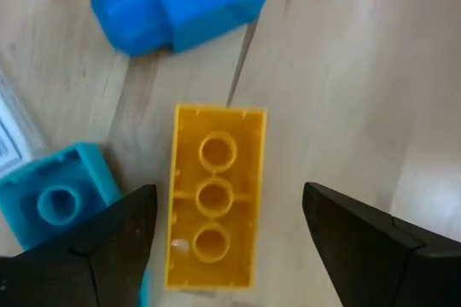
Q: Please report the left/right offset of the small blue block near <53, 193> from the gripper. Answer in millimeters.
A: Compared with the fingertips, the small blue block near <53, 193> sits off to the side by 64 mm left.
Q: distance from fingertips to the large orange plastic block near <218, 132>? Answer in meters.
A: From the fingertips, the distance to the large orange plastic block near <218, 132> comes to 0.028 m.
